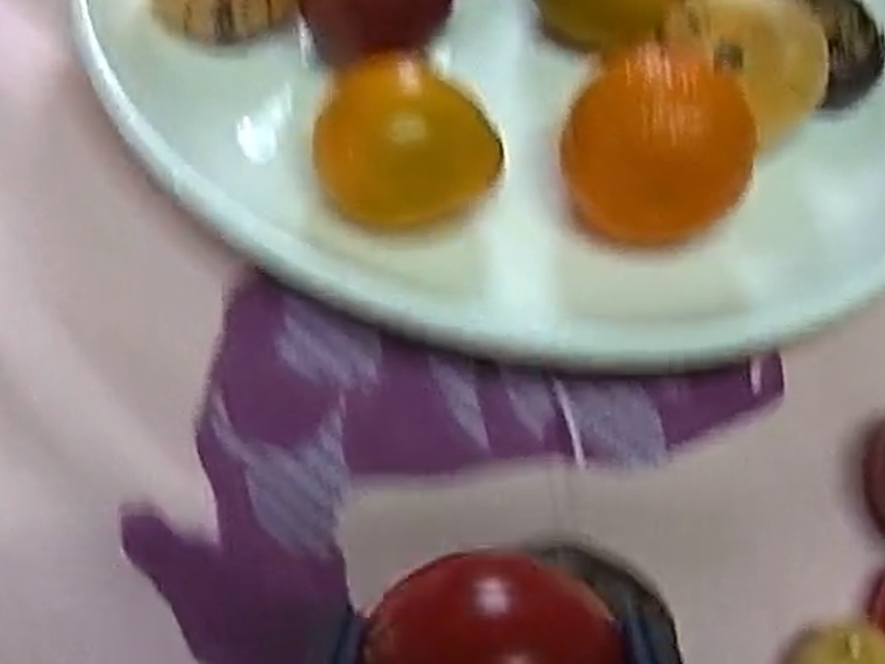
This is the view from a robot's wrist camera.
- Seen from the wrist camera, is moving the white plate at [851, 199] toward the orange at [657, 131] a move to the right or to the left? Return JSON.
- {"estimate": "left"}
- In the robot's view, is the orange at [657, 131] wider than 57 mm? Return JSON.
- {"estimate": false}
